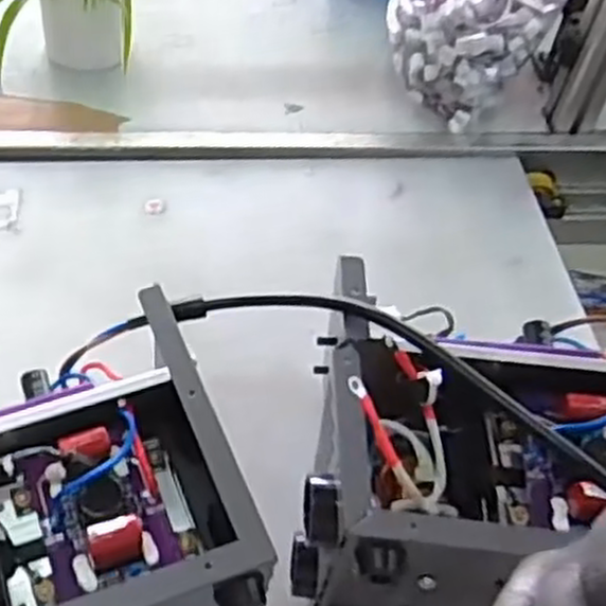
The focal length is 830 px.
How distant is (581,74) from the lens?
0.798m

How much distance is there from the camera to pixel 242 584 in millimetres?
411

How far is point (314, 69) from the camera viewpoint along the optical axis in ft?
2.975

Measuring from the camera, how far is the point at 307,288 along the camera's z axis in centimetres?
70.3

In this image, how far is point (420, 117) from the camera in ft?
2.754

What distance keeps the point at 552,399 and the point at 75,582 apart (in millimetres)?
288

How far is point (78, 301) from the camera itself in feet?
2.208

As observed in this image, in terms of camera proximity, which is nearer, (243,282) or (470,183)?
(243,282)

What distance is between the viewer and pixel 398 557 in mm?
426

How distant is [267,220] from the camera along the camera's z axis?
73.8 centimetres

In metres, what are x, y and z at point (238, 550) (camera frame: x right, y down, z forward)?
(-0.032, 0.118, 0.405)

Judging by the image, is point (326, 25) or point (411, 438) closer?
point (411, 438)

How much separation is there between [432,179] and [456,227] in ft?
0.222

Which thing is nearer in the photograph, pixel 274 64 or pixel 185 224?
pixel 185 224

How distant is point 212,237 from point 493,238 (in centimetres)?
24.8

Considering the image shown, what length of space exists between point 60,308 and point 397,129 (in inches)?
15.42

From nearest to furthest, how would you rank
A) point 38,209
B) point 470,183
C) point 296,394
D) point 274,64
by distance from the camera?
point 296,394, point 38,209, point 470,183, point 274,64

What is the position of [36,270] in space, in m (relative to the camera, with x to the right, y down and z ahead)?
(-0.226, -0.027, 0.684)

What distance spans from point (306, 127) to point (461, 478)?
0.413 meters

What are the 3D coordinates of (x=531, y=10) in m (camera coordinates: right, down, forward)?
(0.205, -0.266, 0.774)

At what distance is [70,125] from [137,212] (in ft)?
0.440

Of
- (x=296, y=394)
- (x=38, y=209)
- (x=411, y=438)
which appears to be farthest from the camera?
(x=38, y=209)

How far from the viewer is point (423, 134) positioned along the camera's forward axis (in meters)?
0.839
